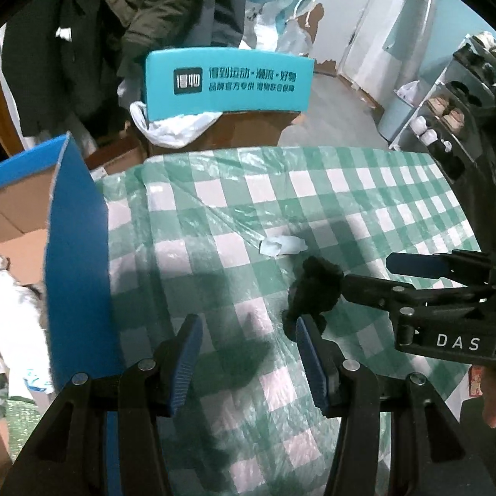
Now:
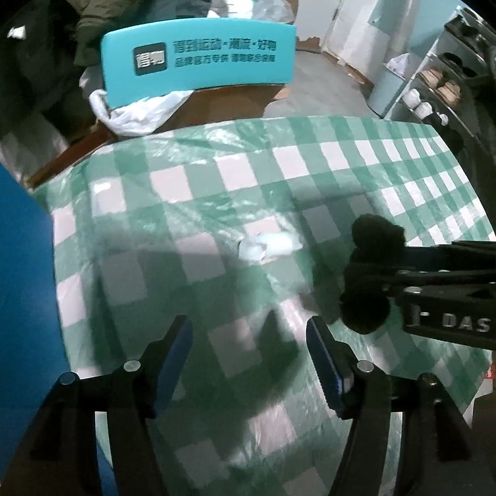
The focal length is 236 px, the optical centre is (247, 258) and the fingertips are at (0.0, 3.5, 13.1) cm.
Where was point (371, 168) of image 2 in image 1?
[368, 192]
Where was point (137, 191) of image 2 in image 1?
[184, 196]
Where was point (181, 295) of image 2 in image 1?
[215, 276]
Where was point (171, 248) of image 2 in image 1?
[210, 241]
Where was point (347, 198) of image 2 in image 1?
[345, 215]
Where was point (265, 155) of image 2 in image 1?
[283, 177]
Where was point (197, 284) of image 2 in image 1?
[229, 269]
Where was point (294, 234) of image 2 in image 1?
[302, 239]
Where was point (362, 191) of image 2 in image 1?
[359, 210]
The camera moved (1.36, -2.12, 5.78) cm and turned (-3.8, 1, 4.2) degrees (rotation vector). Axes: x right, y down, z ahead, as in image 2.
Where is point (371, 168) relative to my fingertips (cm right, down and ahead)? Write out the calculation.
Same point in image 1: (368, 192)
Lens distortion: too large to triangulate
Depth ~ 24.3 cm
Right of the camera ~ 15.0 cm
Down from the camera ~ -10.9 cm
From the fingertips = (right, down, depth) - fingertips = (15.0, -10.9, 24.3) - (0.0, 3.5, 13.1) = (15.0, -14.4, 11.2) cm
Would closing now pinch that exact spot? no
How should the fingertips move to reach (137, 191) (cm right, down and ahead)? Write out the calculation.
Same point in image 1: (184, 196)
Lens distortion: too large to triangulate
Depth ~ 16.8 cm
Right of the camera ~ -8.8 cm
Down from the camera ~ -5.3 cm
From the fingertips = (right, down, depth) - fingertips = (-8.8, -5.3, 16.8) - (0.0, 3.5, 13.1) = (-8.8, -8.8, 3.7) cm
Would closing now pinch that exact spot? no
